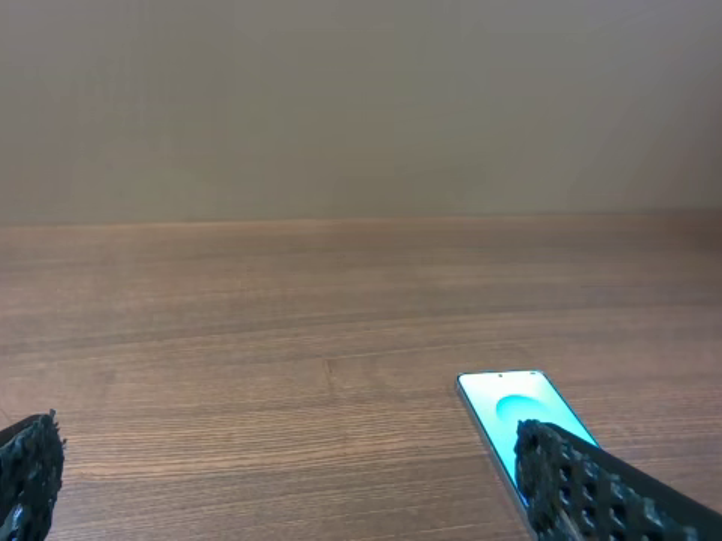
- Where's the phone located at (510, 397) relative to the claw, left or right?
- Right
- would 0.1 m of forward travel leave the gripper short of the phone located at (510, 397)
Return a boolean.
- True
